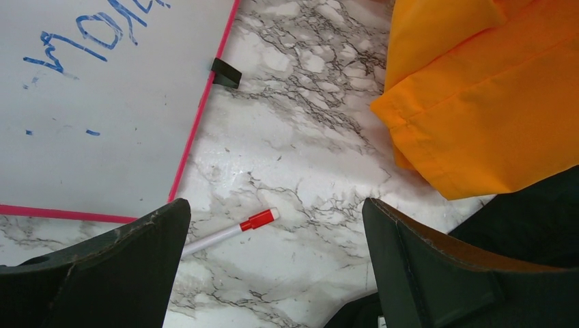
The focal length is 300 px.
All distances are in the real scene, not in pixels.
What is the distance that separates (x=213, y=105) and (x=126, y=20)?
0.369ft

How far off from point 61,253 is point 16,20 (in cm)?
16.7

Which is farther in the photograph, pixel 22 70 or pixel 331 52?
pixel 331 52

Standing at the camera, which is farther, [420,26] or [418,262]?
[420,26]

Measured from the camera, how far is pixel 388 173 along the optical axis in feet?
1.099

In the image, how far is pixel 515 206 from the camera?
0.331 meters

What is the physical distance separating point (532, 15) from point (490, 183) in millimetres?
137

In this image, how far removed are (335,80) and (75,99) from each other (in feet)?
0.812

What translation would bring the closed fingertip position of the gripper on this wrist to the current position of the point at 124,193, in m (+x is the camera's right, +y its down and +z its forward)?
(-0.129, 0.002, 0.088)

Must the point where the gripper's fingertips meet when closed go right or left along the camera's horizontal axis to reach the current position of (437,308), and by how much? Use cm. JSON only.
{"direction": "right", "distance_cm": 4.5}

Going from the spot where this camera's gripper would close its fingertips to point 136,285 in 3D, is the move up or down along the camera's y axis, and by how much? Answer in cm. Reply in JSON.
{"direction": "down", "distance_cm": 1.9}

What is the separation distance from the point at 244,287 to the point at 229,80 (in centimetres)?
20.6

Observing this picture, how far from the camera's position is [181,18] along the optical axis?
9.92 inches

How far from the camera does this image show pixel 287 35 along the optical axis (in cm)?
33.6

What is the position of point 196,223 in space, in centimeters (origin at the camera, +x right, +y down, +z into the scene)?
(-9.5, 5.6, 29.5)

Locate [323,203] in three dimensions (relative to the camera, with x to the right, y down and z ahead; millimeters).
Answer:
(33, 38, 319)

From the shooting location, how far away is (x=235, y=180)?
12.06 inches

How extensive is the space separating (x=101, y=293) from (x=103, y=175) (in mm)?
173

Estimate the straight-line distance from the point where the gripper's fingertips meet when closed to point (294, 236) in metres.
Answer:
0.169

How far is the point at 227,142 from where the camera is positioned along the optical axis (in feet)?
1.016

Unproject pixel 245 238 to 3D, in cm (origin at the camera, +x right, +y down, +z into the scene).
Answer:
(-4.8, 7.3, 30.1)

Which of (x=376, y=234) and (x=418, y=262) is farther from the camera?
(x=376, y=234)

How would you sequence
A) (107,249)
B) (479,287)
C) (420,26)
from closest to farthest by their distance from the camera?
(479,287)
(107,249)
(420,26)

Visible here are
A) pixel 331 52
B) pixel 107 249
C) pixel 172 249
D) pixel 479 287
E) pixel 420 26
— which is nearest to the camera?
pixel 479 287

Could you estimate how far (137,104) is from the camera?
9.21 inches

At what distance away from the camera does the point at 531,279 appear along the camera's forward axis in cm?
4.7

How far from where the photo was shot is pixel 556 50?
0.171 m
